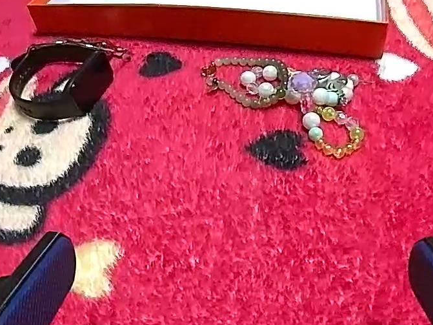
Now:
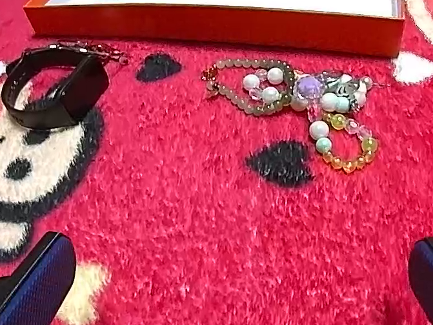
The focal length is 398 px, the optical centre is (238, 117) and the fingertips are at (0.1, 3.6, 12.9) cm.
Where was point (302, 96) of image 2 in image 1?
[295, 91]
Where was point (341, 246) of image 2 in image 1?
[334, 220]
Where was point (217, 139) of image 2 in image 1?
[218, 128]
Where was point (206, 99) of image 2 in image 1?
[206, 93]
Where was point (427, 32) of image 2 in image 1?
[409, 36]
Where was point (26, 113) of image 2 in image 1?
[34, 104]
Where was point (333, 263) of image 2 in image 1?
[327, 235]
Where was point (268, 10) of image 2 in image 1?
[262, 12]
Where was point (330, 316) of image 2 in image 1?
[326, 281]
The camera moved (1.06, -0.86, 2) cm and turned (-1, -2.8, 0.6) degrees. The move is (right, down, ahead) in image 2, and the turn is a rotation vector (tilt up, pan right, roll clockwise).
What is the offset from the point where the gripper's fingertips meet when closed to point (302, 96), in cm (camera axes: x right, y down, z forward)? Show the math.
In image 1: (295, 91)
Lens distortion: small
With the camera's turn undone = (295, 91) rotated by (1, 2.8, -0.6) degrees = (315, 83)
Shift in x = 315 − 302 = 13 px
Pixels from centre = 315 − 238 = 77 px
Depth = (focal length × move right − pixels from centre × move ahead) ÷ shift = (398 × 1.06 − 77 × 2) ÷ 13 = (421.88 − 154) ÷ 13 = 267.88 ÷ 13 = 20.6 cm
Right of the camera = (x − centre x) × depth ÷ focal length = (302 − 238) × 20.6 ÷ 398 = 3.3 cm
Down from the camera = (y − centre y) × depth ÷ focal length = (96 − 117) × 20.6 ÷ 398 = -1.1 cm
From the fingertips = (right, down, depth) − fingertips = (3.3, -1.1, 20.6) − (0.1, 3.6, 12.9) = (3.2, -4.7, 7.7) cm
If I closed now, would that point be between the fingertips? no
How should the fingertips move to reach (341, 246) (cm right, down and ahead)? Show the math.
In image 1: (334, 220)
Lens distortion: too large to triangulate
Depth by eye ≈ 15.0 cm
Right of the camera ≈ 4.1 cm
Down from the camera ≈ 5.2 cm
From the fingertips = (right, down, depth) − fingertips = (4.1, 5.2, 15.0) − (0.1, 3.6, 12.9) = (4.0, 1.6, 2.1) cm
If I closed now, would that point be between the fingertips? no
